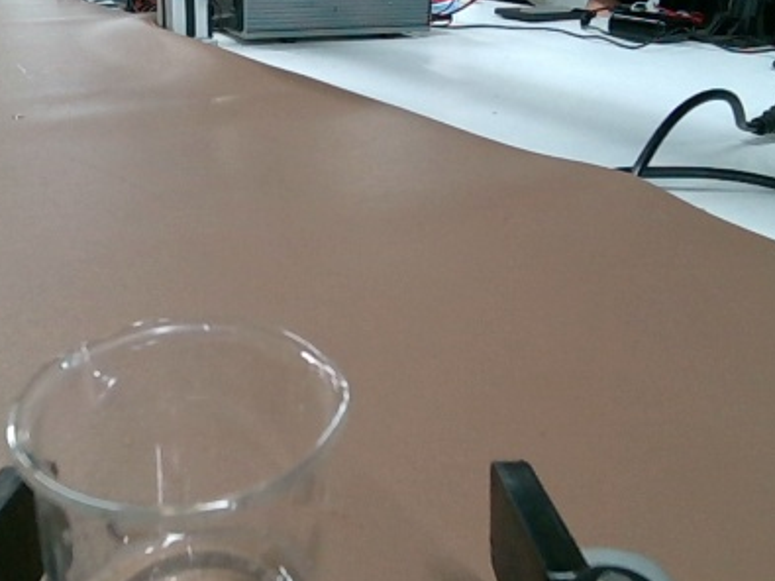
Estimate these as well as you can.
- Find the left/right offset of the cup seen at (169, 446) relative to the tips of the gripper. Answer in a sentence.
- Measured left/right from the fingertips, the cup seen at (169, 446) sits 0.026 meters left.
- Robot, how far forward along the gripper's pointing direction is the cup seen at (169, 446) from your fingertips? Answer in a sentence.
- The fingertips would draw even with the cup seen at (169, 446) after a forward move of 0.020 meters.
